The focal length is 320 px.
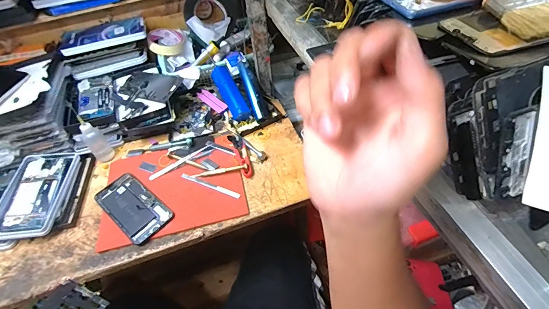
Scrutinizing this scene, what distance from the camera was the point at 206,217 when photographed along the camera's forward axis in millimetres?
544

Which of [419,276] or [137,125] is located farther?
[137,125]

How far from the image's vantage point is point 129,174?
610 mm

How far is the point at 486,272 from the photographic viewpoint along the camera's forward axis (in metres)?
0.243

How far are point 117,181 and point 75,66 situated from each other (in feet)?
1.072

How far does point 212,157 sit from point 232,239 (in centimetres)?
52.0

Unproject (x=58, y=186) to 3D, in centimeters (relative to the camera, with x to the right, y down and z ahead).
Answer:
(-38.7, 5.8, 57.2)

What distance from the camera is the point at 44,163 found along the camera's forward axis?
60.0 cm

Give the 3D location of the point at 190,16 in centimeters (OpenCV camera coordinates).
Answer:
(-20.0, -33.2, 76.5)

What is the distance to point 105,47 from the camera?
2.317 ft

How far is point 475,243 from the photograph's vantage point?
25.0cm

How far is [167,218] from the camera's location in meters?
0.539

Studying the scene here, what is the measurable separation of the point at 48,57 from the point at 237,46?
412 mm

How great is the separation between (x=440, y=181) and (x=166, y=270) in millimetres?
942

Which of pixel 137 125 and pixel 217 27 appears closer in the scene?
pixel 137 125

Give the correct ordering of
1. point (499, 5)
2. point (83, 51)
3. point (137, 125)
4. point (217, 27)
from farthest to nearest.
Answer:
point (217, 27)
point (83, 51)
point (137, 125)
point (499, 5)

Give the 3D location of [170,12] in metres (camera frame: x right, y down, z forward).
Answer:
(-0.259, -0.355, 0.798)

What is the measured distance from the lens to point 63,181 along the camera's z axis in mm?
584

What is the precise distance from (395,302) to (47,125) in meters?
0.660

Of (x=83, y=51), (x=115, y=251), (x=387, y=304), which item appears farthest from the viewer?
(x=83, y=51)

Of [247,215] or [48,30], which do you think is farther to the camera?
[48,30]

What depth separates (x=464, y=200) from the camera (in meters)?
0.273

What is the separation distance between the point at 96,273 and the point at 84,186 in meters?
0.185
